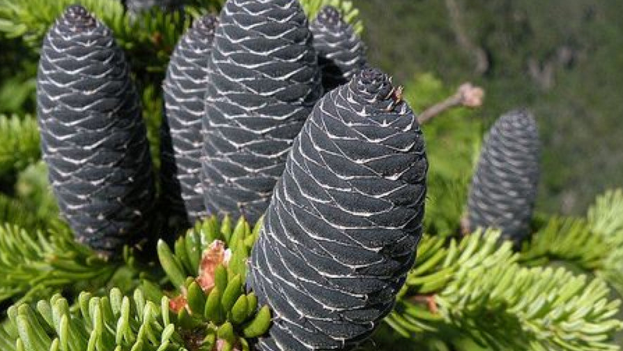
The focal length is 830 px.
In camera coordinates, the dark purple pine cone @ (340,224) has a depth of 7 inches.
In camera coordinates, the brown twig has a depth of 12 inches.
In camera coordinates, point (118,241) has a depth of 10 inches.
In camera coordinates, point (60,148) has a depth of 9 inches.
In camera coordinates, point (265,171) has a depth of 8 inches.
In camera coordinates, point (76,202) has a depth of 9 inches.
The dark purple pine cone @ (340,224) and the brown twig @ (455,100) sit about 6 inches from each other.
